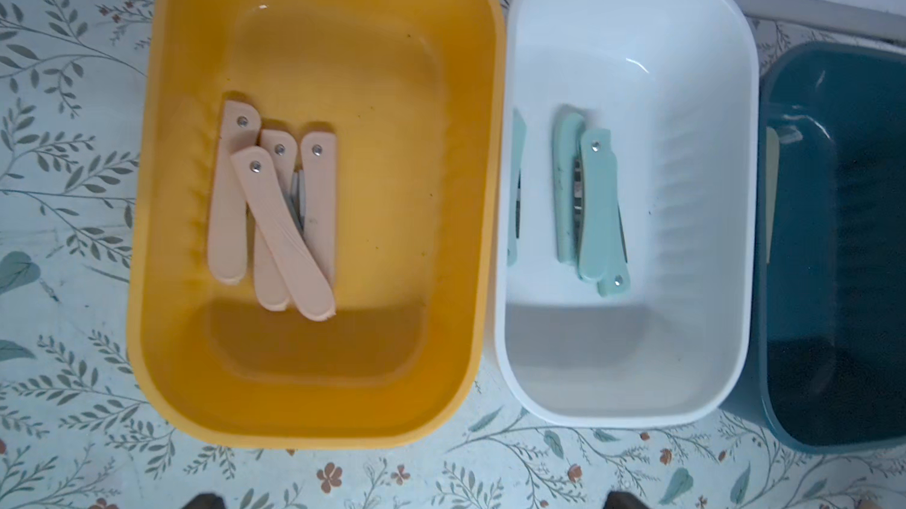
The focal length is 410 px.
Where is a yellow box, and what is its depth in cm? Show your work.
Position in the image: (158, 210)
Edge pixels: (139, 174), (497, 200)
Apparent span = √((497 - 139)² + (200 - 174)²) = 359 px
Real span ≈ 16.1 cm
Depth = focal length × real span / apparent span = 410 × 16.1 / 359 = 18.4 cm
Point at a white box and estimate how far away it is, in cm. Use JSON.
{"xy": [626, 415], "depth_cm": 23.5}
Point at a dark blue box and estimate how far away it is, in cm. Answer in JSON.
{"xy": [850, 428], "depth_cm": 27.9}
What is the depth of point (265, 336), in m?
0.245
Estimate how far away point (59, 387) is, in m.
0.227
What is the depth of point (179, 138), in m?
0.194
